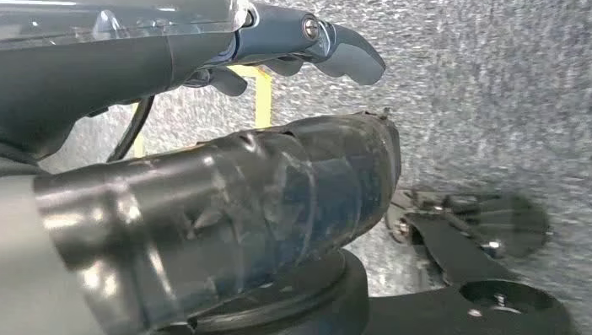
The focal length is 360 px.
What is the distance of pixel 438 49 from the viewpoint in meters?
0.23

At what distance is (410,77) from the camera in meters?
0.25

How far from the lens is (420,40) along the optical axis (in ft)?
0.78

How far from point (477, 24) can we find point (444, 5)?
0.079 ft

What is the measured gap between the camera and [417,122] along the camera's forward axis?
0.25 meters

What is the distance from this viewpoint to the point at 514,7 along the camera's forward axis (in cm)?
20.1

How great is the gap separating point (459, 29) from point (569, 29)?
5.5 centimetres

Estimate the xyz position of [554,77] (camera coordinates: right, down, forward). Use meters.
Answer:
(0.138, -0.048, 0.195)

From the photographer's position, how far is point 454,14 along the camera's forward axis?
0.728 feet

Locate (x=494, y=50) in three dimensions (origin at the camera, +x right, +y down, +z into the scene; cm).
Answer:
(11.5, -6.8, 21.1)

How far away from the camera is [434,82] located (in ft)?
0.78

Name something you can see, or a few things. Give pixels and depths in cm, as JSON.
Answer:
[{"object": "grey carpet", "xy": [518, 83], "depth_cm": 20.6}]

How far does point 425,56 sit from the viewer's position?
239 millimetres
